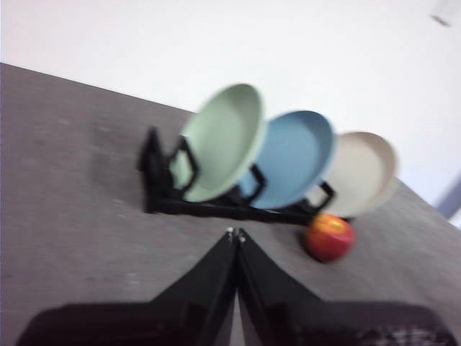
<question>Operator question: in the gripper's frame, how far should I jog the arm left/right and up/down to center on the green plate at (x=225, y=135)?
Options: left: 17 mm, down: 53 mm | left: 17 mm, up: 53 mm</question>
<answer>left: 17 mm, down: 53 mm</answer>
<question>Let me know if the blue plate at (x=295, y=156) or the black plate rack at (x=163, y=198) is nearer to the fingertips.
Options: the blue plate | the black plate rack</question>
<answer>the black plate rack</answer>
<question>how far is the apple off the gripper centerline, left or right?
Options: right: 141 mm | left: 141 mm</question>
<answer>right: 141 mm</answer>
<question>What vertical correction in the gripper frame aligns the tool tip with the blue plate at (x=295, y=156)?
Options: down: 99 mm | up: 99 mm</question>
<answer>down: 99 mm</answer>
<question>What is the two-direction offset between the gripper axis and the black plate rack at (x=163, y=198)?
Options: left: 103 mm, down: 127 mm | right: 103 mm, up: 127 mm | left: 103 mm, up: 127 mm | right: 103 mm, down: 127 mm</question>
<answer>left: 103 mm, down: 127 mm</answer>
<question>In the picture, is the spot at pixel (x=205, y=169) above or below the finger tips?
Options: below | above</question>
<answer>above</answer>
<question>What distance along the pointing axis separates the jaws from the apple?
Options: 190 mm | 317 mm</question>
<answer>317 mm</answer>
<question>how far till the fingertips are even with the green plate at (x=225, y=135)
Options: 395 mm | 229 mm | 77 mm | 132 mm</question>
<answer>395 mm</answer>
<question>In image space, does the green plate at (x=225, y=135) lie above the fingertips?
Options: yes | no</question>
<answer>yes</answer>
